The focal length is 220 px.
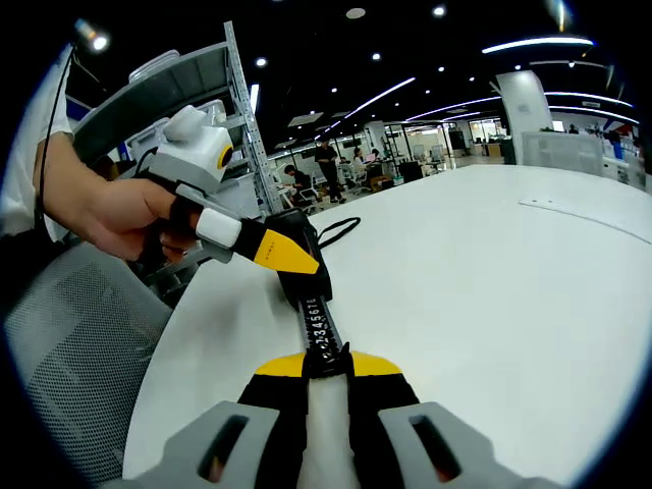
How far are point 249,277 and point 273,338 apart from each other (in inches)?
6.50

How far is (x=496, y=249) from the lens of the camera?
6.94 inches

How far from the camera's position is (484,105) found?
3918mm

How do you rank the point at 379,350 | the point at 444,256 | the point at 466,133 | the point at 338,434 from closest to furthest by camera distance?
the point at 338,434, the point at 379,350, the point at 444,256, the point at 466,133

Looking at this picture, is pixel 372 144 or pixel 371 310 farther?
pixel 372 144

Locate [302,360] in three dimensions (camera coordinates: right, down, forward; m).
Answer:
(-0.013, 0.052, 0.095)

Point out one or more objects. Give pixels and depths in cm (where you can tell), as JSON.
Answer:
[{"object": "mesh chair", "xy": [71, 347]}, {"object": "grey metal shelf rack", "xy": [184, 86]}, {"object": "black tape measure case", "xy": [314, 282], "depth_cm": 18.1}]

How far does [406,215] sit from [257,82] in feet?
11.595

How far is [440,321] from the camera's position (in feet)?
0.421

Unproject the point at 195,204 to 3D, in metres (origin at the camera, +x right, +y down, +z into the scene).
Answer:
(-0.107, -0.039, 0.146)

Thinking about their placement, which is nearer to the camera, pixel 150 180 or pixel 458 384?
pixel 458 384

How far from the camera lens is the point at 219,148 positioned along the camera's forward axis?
17.3 centimetres

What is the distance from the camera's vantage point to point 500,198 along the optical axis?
0.304 metres

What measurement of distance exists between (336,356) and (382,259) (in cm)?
14.6

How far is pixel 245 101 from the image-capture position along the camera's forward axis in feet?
2.562

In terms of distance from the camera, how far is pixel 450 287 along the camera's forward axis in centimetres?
15.6

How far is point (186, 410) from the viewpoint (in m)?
0.100

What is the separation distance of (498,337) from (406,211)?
0.320 m
